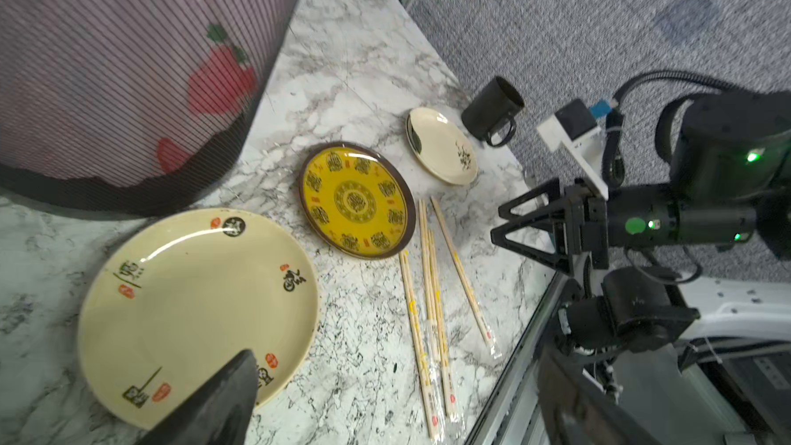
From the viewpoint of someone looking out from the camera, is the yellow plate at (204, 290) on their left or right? left
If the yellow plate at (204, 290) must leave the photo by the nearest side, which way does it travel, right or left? left
